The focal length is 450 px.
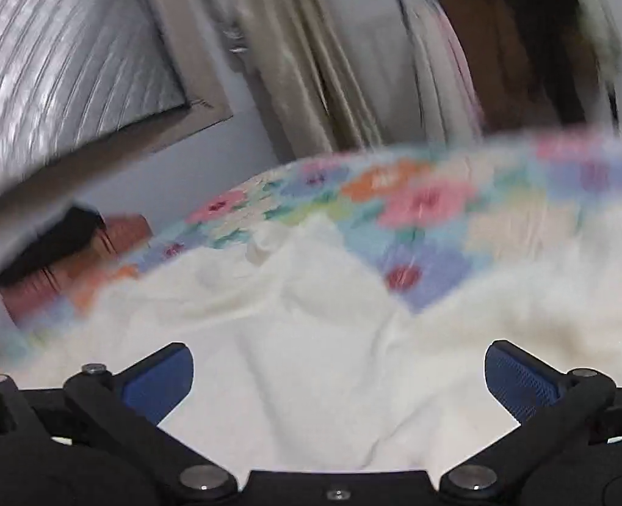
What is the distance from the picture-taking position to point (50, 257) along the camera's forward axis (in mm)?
918

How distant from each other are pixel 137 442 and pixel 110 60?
4.561 ft

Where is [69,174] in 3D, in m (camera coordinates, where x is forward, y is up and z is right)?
(1.182, 0.225, -0.708)

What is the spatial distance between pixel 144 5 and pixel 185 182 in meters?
0.631

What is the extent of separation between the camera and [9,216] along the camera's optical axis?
3.493 ft

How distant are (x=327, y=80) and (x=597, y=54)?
2.902 ft

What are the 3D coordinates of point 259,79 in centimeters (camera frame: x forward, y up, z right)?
(158.2, 63.5, -19.6)

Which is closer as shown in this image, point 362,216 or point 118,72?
point 362,216

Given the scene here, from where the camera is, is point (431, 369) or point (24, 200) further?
point (24, 200)

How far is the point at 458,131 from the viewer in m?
1.037

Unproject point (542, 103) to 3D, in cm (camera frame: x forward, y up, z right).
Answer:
(92.7, 35.1, 54.0)

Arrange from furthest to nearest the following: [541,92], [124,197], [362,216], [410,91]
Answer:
[410,91] → [124,197] → [541,92] → [362,216]

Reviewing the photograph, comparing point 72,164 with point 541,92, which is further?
point 72,164

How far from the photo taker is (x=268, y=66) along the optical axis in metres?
1.359

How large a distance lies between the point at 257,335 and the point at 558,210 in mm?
366

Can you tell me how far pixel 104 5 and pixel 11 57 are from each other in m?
0.342

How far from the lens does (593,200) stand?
46.1cm

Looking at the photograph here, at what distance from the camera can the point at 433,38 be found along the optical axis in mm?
962

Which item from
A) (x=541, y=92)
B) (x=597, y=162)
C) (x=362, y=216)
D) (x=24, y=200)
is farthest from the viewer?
(x=24, y=200)

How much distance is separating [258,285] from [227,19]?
1.176 m

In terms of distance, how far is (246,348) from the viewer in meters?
0.444

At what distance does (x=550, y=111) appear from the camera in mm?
922

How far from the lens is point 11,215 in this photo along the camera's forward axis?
1069 millimetres
